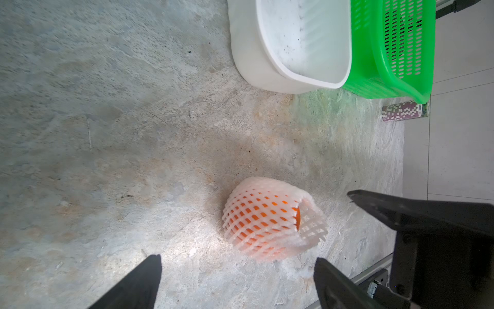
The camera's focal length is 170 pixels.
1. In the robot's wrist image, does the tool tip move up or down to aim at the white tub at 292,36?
up
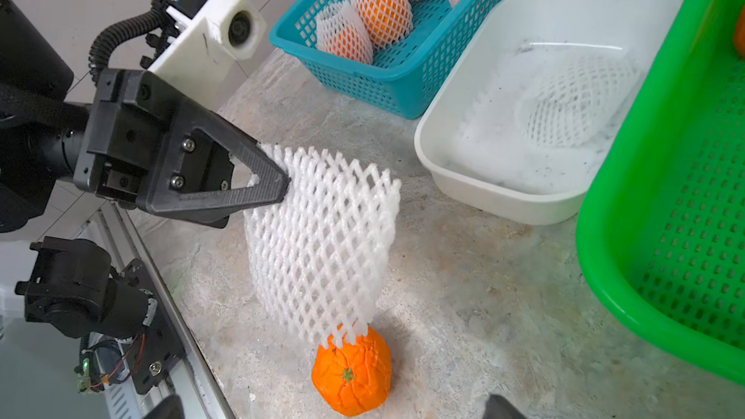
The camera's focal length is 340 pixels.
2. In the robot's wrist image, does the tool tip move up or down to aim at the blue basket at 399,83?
up
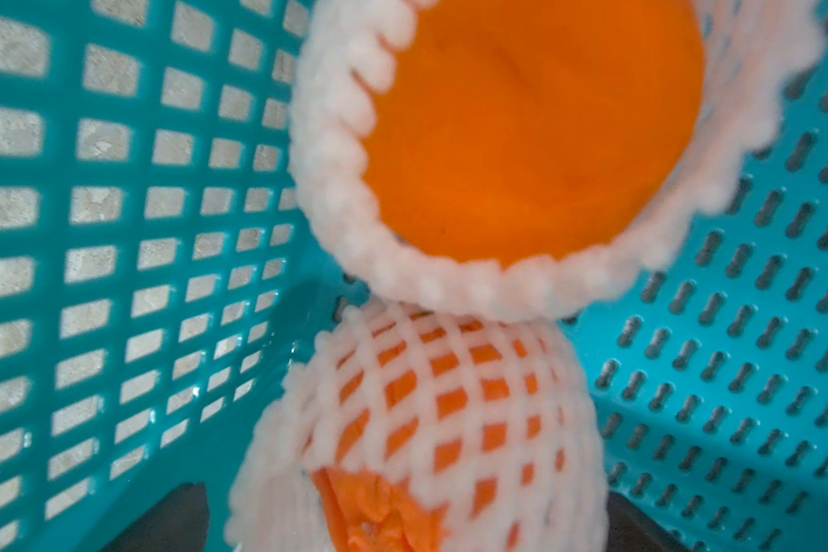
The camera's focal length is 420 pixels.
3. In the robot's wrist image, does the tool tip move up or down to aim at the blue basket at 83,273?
up
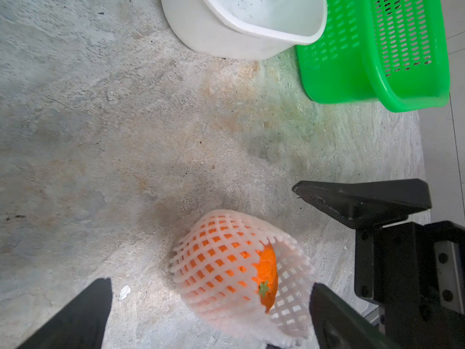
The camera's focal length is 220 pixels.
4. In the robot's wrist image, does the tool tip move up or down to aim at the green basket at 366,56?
up
